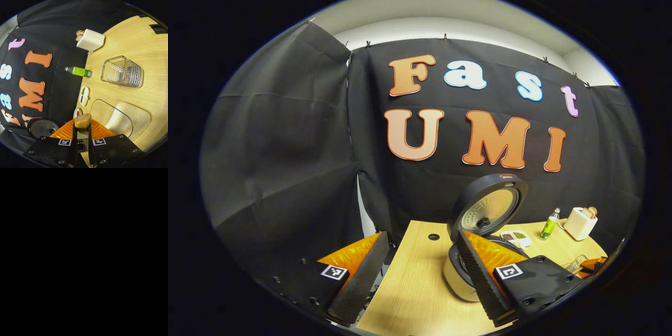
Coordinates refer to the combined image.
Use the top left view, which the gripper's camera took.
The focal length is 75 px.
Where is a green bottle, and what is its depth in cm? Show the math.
Pixel: (78, 71)
Edges: (65, 68), (90, 74)
Apparent span = sqrt((90 - 65)^2 + (74 - 68)^2) = 26 px
True span: about 19.6 cm
Distance = focal length * true span / apparent span = 75 * 19.6 / 26 = 56.5 cm
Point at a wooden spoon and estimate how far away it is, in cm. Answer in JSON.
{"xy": [82, 121], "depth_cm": 10.4}
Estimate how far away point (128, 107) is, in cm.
20.5
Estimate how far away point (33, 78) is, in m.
0.665
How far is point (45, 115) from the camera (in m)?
0.765
